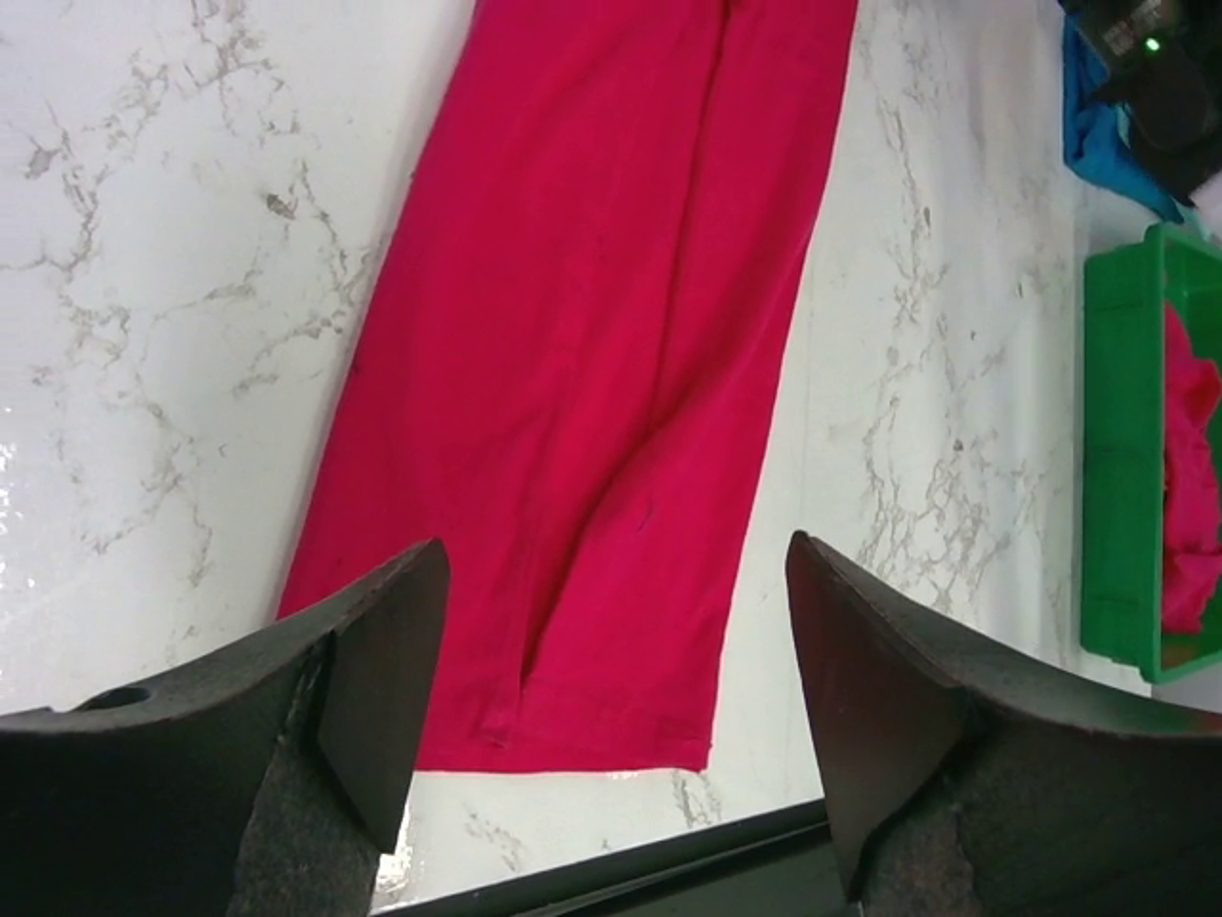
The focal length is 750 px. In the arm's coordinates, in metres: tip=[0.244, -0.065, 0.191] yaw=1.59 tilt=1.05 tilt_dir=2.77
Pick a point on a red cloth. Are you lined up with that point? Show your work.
Red cloth: at (558, 400)
Where the gripper would land, going straight down: (373, 527)
Gap right in the image ≈ 0.083 m
Gap up in the image ≈ 0.055 m
Image right, in the arm's axes = (cos(yaw), sin(yaw)) = (cos(1.59), sin(1.59)) = (-0.019, 1.000)
Image up, in the arm's axes = (-sin(yaw), cos(yaw)) = (-1.000, -0.019)
Move = gap right × image right + gap up × image up = 0.083 × (-0.019, 1.000) + 0.055 × (-1.000, -0.019) = (-0.057, 0.082) m
New position = tip + move = (0.244, -0.065) + (-0.057, 0.082) = (0.187, 0.017) m
Length of the move = √((-0.057)² + 0.082²) = 0.100 m
Lined up (within 0.02 m)? 0.100 ≥ 0.02, so no
